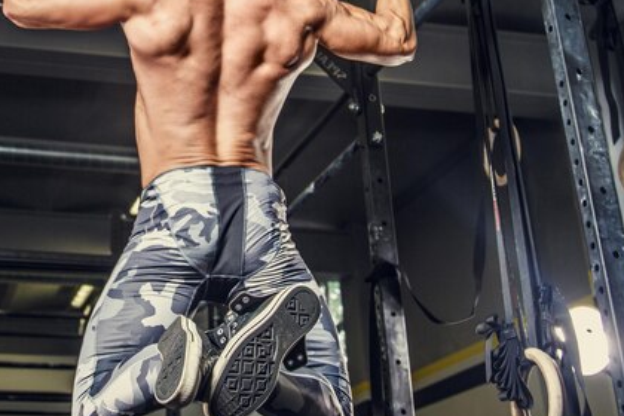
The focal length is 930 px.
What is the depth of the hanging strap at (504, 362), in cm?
262.1
